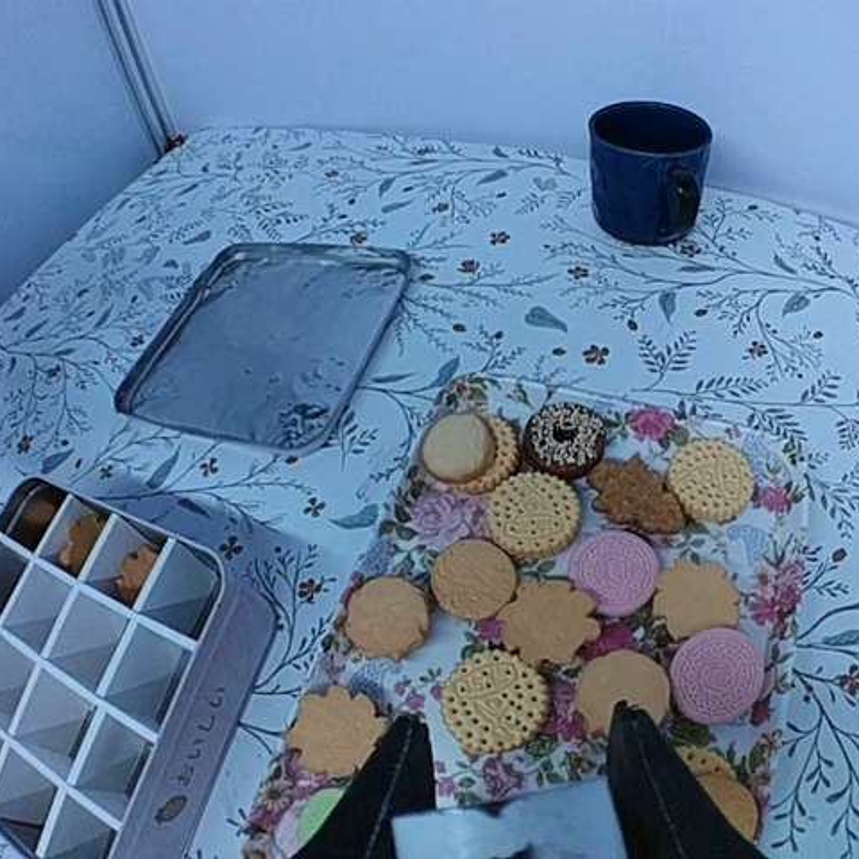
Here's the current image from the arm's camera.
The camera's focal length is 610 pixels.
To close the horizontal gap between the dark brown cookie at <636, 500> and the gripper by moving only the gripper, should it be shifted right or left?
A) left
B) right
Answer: B
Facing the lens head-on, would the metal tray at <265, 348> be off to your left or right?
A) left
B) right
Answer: B
